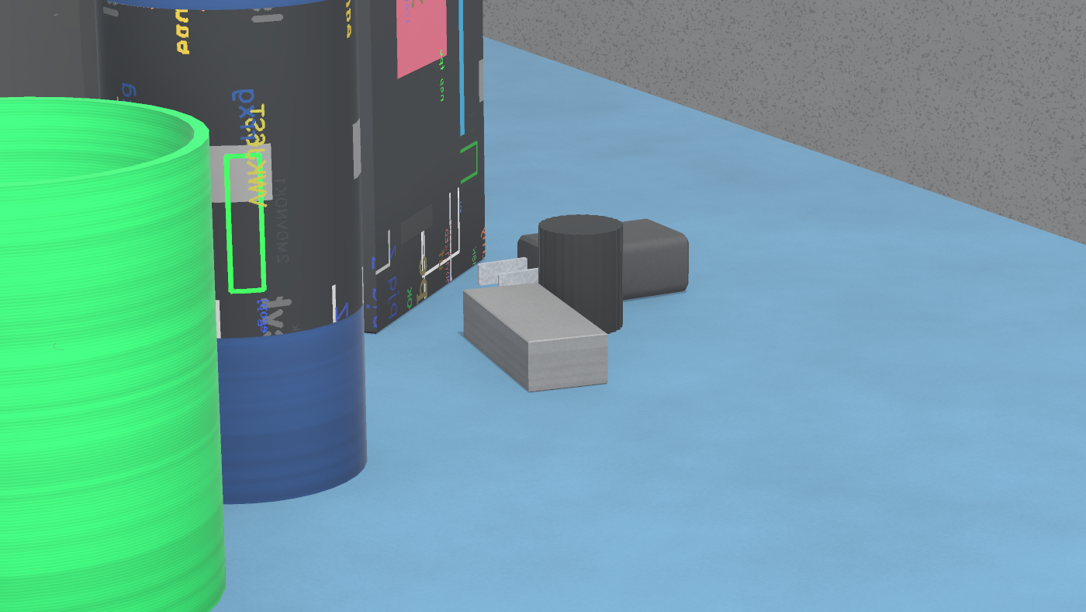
**Question:** Camera-to-surface at column 407, row 247 range?
**Answer:** 77.6 centimetres

**Question:** Quick sanity check: the block at column 535, row 337 more than 50 centimetres out from the camera? Reply YES or NO.
**Answer:** YES

**Question:** Which is nearer to us in this shot, the surface at column 288, row 365 or the cap at column 584, row 266?
**Answer:** the surface at column 288, row 365

**Question:** Work out how far the surface at column 555, row 251 is from the camera's viewpoint.
**Answer:** 75.3 centimetres

**Question:** how far the cap at column 584, row 266 from the surface at column 353, row 231
**Answer:** 13.4 centimetres

**Question:** How far apart are the surface at column 288, row 365 and the block at column 535, row 337 in real space, point to point?
**Answer:** 10.3 centimetres

**Question:** quick q: the surface at column 353, row 231 under 100 centimetres from the cam? Reply YES or NO.
**Answer:** YES

**Question:** How far back from the lens is the surface at column 337, row 224?
**Answer:** 62.2 centimetres

